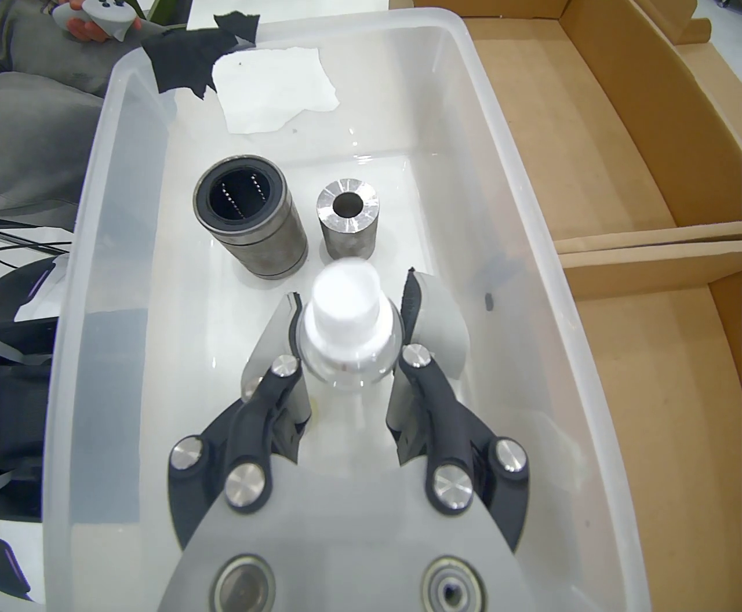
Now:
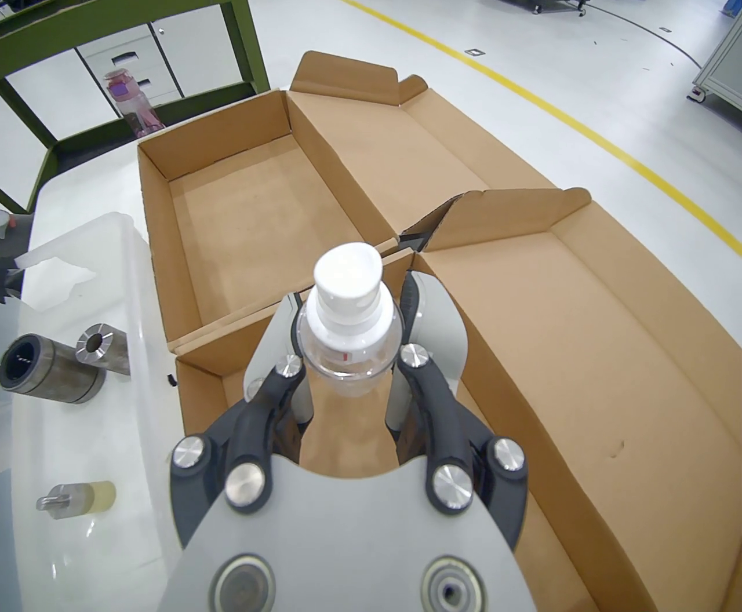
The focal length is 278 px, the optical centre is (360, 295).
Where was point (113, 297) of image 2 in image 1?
[327, 151]
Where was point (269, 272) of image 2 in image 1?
[542, 190]
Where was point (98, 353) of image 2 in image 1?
[354, 224]
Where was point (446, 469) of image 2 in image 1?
on the gripper
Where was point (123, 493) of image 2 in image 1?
[328, 421]
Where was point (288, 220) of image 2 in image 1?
[565, 130]
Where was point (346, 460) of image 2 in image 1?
[631, 468]
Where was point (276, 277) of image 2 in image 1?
[552, 202]
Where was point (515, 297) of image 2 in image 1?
out of view
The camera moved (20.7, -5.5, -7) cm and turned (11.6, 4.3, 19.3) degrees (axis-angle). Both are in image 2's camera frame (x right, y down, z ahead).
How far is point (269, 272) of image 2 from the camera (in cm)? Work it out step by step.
Same point in image 1: (542, 190)
Lens distortion: too large to triangulate
Depth by eye ≈ 31.6 cm
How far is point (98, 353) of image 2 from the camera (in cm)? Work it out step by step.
Same point in image 1: (354, 224)
Lens distortion: too large to triangulate
Depth by eye ≈ 23.3 cm
